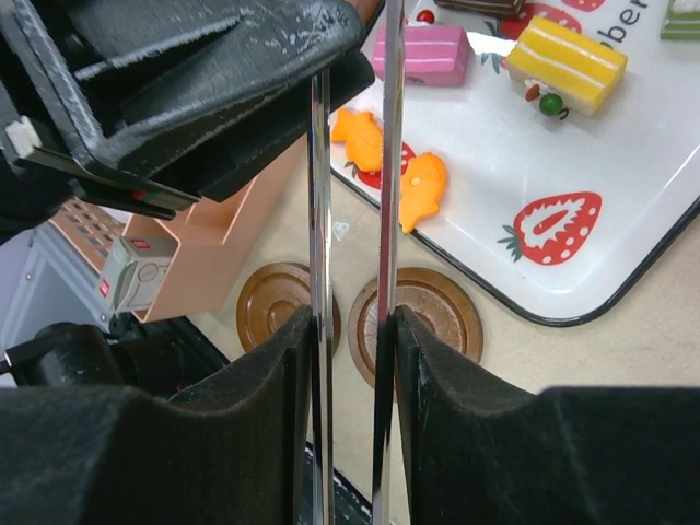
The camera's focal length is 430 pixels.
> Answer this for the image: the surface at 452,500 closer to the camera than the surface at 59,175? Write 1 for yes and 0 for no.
1
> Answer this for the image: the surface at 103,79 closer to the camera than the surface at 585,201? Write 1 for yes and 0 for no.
1
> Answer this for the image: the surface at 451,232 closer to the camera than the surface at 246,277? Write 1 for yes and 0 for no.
1
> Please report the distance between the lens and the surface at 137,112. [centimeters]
I'd say 12.6 centimeters.
